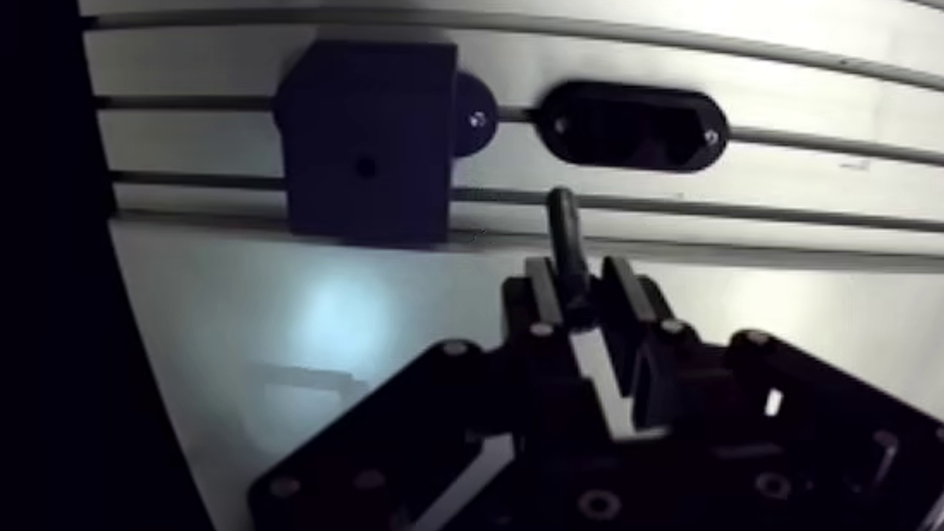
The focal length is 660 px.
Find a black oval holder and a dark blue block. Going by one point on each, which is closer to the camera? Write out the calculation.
Black oval holder: pixel (630, 124), depth ~ 32.9 cm
Dark blue block: pixel (367, 140), depth ~ 28.0 cm
Compare the depths: 28.0 < 32.9
Answer: dark blue block
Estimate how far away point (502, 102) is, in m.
0.341
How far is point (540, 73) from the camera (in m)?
0.332
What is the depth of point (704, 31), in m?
0.314
